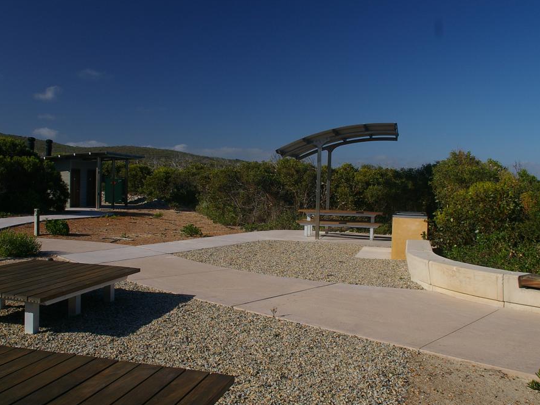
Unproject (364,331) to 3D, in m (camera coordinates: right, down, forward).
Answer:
(0.97, 1.32, 4.94)

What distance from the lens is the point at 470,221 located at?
28.9 feet

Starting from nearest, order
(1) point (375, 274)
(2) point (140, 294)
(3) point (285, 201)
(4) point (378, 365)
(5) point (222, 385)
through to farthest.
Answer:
(5) point (222, 385), (4) point (378, 365), (2) point (140, 294), (1) point (375, 274), (3) point (285, 201)

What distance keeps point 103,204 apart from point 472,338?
2587 centimetres

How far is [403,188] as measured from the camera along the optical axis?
56.0 ft

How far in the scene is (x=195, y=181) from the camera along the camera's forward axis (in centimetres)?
2879

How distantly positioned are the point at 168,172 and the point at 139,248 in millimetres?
19790

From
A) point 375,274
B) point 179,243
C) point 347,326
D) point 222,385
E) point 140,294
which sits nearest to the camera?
point 222,385

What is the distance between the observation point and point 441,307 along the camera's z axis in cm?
596

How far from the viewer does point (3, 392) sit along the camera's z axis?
2.43m

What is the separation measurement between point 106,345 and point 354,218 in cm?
1293

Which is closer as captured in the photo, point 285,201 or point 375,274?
point 375,274

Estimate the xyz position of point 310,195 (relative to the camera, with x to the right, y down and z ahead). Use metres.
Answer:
(1.49, -0.27, 17.66)

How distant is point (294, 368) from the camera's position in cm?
394

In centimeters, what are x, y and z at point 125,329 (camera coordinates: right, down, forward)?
(-149, 131, 484)

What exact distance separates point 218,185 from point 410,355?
14.9m

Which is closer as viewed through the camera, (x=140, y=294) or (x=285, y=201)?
(x=140, y=294)

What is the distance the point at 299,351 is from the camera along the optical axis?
4.33 m

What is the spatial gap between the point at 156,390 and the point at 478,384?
252 centimetres

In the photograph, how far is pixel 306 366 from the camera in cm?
400

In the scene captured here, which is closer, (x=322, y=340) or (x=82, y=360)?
(x=82, y=360)

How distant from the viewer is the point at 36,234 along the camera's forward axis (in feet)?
40.1

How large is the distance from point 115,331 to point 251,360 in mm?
1581
